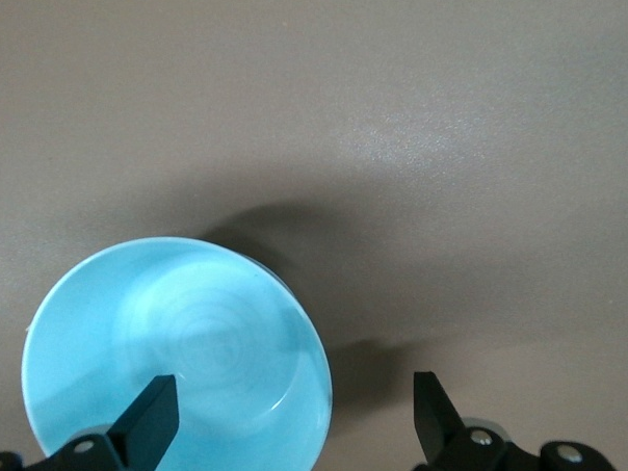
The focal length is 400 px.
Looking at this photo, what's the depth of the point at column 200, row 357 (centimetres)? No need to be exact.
20 centimetres.
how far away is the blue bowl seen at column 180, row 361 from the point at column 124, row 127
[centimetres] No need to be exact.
12 centimetres.
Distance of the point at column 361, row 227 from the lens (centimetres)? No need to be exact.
19 centimetres.
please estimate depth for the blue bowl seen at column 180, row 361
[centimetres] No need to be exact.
20 centimetres.
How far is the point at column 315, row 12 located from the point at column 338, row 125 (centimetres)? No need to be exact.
5 centimetres.
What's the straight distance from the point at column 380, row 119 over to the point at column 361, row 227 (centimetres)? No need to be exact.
5 centimetres.
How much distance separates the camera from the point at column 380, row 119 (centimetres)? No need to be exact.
18 centimetres.
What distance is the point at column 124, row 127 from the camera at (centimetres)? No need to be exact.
19 centimetres.
